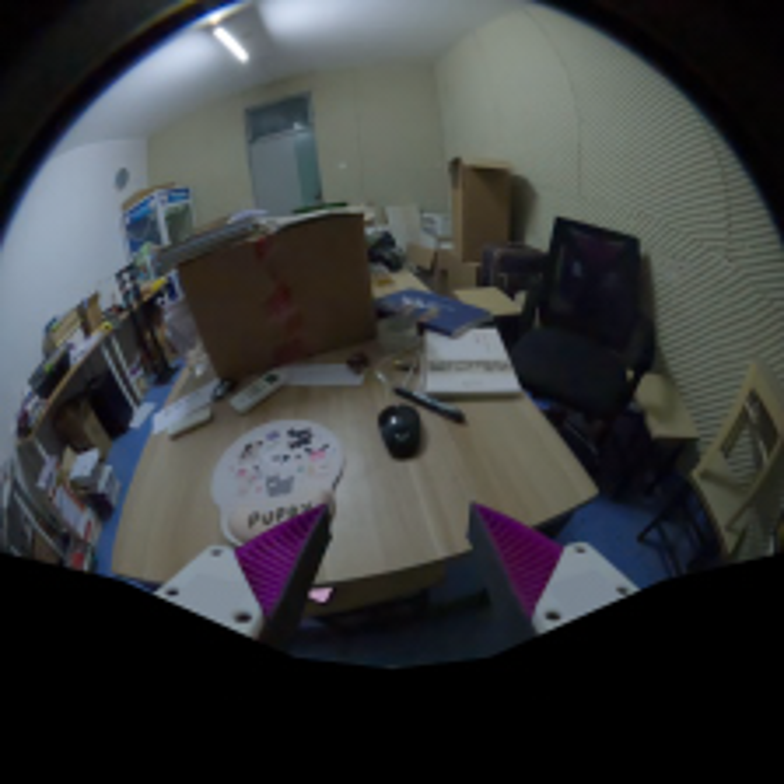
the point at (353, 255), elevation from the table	21.7 centimeters
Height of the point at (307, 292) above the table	16.0 centimeters
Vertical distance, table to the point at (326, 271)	19.7 centimeters
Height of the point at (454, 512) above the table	0.0 centimeters
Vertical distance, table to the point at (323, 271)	19.9 centimeters
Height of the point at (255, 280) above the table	22.0 centimeters
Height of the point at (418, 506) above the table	0.0 centimeters
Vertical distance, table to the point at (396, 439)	2.8 centimeters
